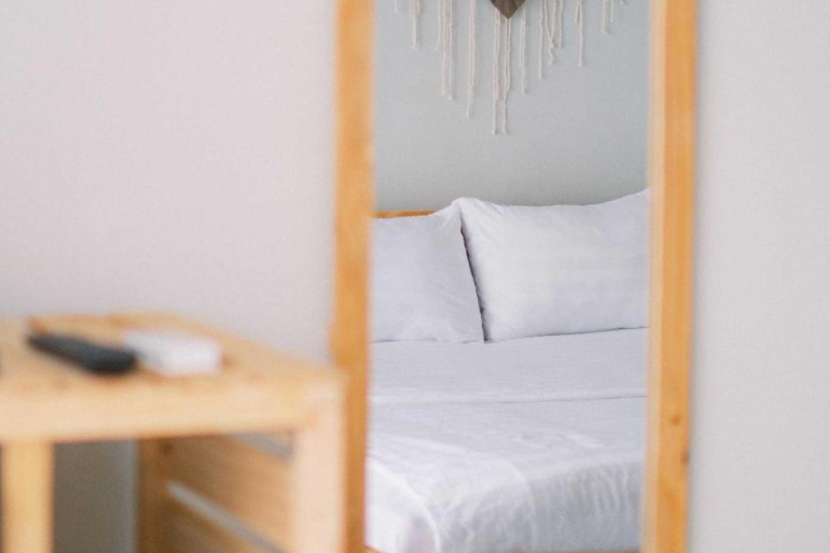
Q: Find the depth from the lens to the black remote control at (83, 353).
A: That's 2113 mm.
